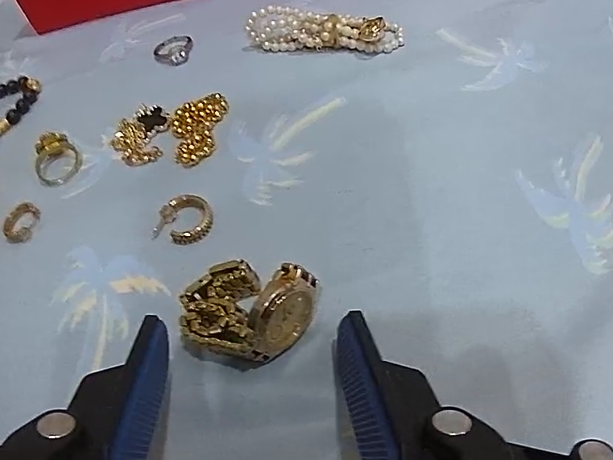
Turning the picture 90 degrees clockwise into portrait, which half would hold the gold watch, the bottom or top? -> top
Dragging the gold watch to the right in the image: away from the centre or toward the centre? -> toward the centre
